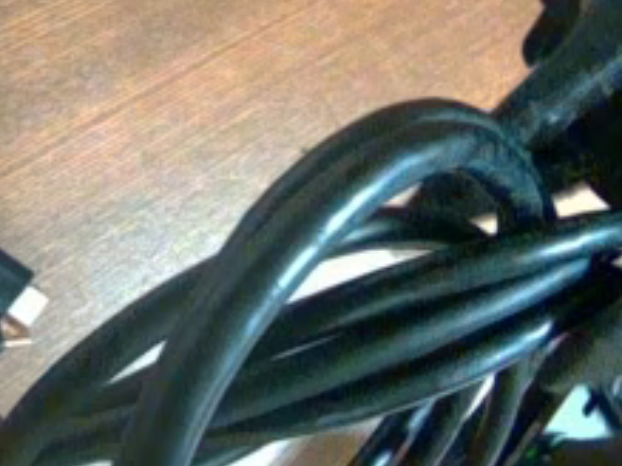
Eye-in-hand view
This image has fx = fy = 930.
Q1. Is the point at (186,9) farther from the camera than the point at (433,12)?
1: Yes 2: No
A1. 2

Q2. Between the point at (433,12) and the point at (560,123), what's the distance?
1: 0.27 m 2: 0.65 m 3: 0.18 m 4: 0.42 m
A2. 4

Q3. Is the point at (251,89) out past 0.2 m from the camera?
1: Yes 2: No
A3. 1

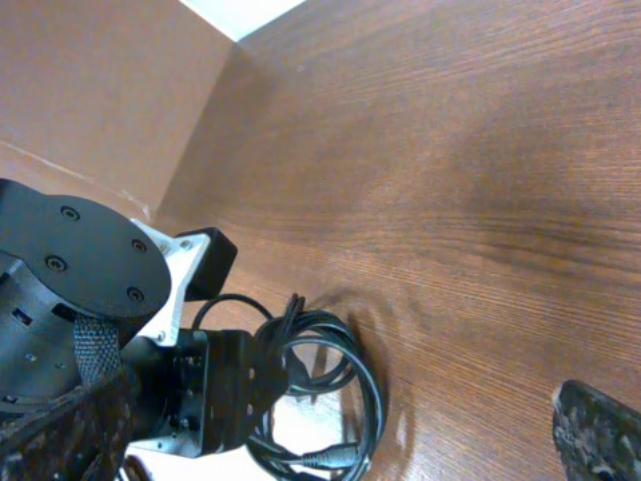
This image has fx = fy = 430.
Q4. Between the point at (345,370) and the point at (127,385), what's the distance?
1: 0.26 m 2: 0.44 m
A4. 1

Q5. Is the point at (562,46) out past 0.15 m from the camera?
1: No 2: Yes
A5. 2

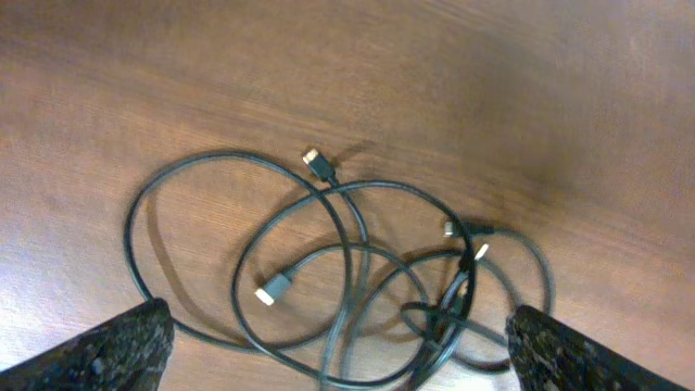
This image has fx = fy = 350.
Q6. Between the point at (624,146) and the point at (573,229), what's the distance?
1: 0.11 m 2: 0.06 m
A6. 1

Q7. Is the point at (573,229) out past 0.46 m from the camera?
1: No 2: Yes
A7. 1

